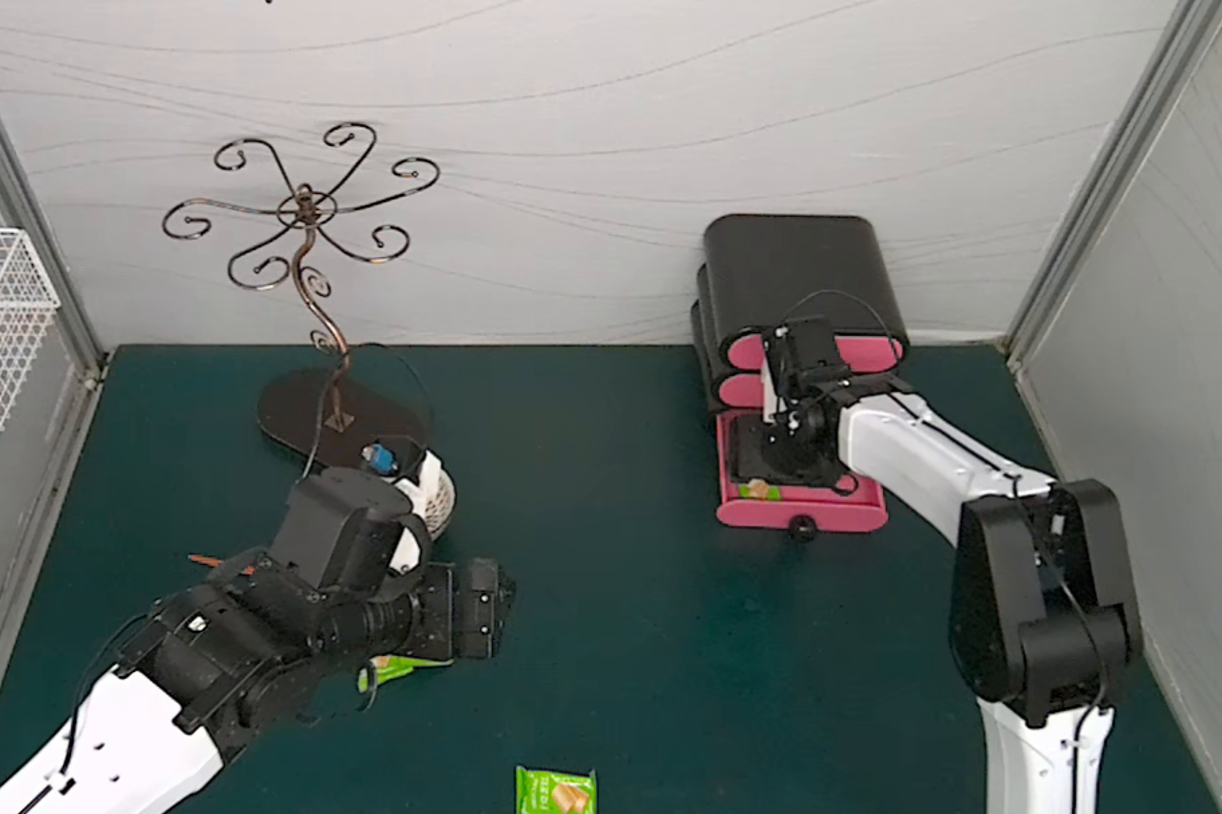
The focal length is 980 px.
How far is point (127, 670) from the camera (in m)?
0.492
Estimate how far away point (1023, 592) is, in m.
0.584
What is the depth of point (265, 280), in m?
0.839
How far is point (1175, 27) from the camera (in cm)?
94.6
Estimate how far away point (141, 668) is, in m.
0.492
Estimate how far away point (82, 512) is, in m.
1.101
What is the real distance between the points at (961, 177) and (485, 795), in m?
0.836
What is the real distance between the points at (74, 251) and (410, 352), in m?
0.409
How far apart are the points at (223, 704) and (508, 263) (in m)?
0.792
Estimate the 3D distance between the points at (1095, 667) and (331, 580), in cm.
45.7
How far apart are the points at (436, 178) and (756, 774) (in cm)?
63.2
